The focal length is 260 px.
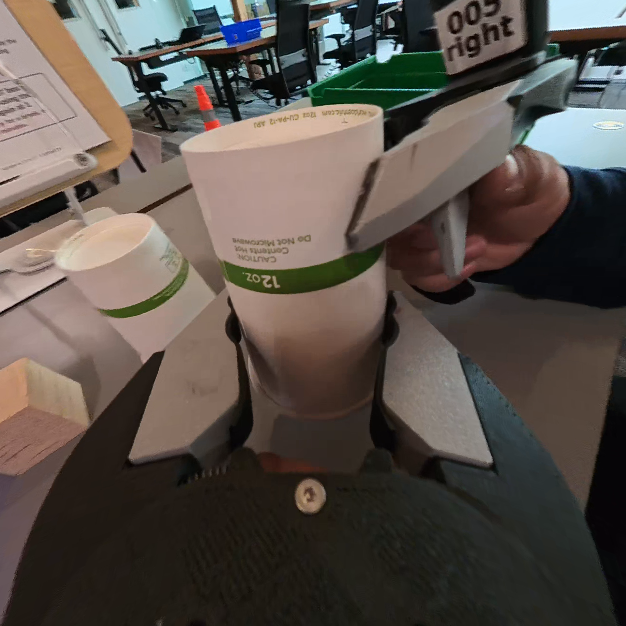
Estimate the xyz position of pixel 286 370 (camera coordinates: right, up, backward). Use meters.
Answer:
(-0.011, -0.023, -0.106)

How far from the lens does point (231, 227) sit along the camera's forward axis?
7.4 cm

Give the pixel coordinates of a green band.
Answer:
(300, 276)

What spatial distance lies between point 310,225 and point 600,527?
365 mm

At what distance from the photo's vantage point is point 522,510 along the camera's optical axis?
0.169 feet

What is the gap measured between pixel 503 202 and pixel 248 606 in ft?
0.58

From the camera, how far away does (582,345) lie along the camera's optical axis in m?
0.20

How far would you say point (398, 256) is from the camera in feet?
0.55

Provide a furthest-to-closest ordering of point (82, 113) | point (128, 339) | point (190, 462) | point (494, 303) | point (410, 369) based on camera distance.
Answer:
1. point (82, 113)
2. point (494, 303)
3. point (128, 339)
4. point (410, 369)
5. point (190, 462)

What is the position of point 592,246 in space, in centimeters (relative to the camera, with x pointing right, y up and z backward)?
(18.9, 4.5, -17.8)

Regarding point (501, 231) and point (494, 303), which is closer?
point (501, 231)

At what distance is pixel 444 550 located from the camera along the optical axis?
43mm

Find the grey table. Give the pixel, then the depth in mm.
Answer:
[508,338], 208 mm

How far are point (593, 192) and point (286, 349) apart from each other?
0.722ft

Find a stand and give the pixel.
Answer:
(44, 101)

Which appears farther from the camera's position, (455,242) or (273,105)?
(273,105)

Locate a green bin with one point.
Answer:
(379, 81)

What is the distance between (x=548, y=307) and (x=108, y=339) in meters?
0.41

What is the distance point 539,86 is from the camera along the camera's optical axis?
0.260 ft

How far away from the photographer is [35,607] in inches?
1.59

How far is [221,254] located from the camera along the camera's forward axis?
0.09m
